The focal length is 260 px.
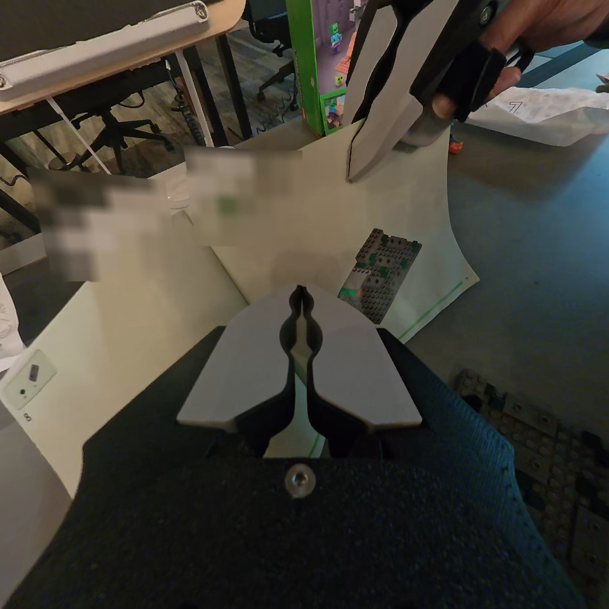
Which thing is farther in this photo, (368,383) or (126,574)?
(368,383)

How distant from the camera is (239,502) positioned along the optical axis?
46 mm

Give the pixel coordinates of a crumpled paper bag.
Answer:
(543, 112)

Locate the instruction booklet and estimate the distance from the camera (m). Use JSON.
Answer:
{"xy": [362, 211], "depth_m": 0.192}

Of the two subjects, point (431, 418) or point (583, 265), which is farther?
point (583, 265)

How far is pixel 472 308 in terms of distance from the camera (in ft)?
0.786

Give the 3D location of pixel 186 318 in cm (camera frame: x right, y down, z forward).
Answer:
(-7.0, 0.8, 15.2)

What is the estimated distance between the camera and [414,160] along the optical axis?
7.85 inches

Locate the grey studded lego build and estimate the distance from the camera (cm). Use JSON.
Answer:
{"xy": [533, 455], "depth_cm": 17.3}

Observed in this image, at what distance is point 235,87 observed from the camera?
1567mm

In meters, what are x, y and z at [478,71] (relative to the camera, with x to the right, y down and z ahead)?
(0.089, -0.119, 0.130)

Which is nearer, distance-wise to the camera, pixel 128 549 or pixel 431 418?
pixel 128 549

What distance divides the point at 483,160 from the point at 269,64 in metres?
3.247

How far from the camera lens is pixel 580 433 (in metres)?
0.177

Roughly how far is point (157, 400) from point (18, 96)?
0.339 metres

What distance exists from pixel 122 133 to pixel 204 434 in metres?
2.450

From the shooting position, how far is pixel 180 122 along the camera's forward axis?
215.0 cm

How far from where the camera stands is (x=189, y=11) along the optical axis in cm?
25.1

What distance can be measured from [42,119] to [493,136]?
160.8 centimetres

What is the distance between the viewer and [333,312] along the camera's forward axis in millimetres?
104

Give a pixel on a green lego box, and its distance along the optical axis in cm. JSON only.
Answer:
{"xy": [310, 66], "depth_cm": 36.3}
